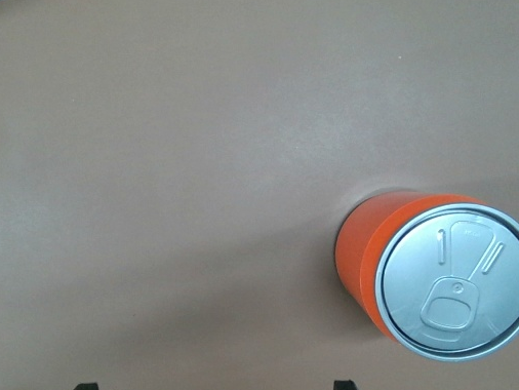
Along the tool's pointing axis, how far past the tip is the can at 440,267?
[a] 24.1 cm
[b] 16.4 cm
a
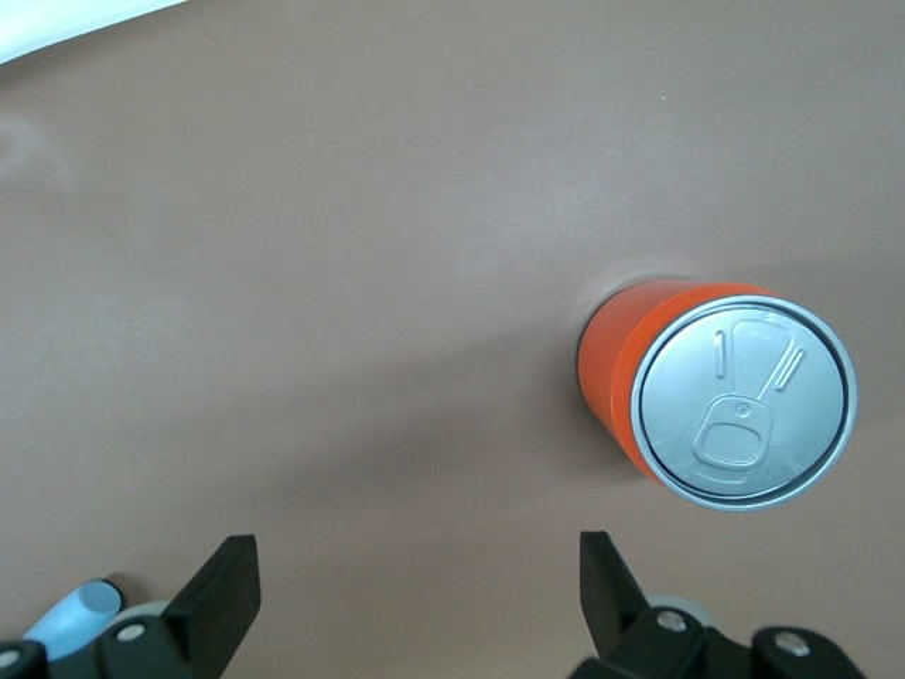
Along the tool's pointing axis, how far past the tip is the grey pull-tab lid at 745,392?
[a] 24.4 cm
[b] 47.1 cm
a
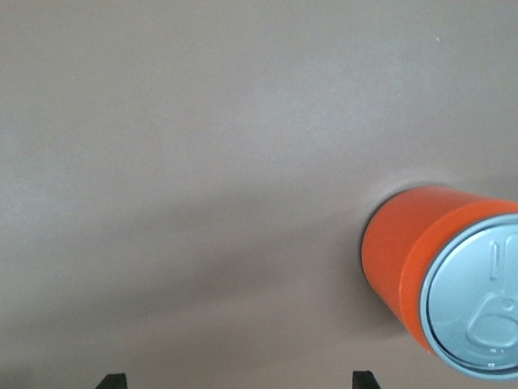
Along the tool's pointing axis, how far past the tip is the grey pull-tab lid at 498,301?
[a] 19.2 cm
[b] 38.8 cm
a
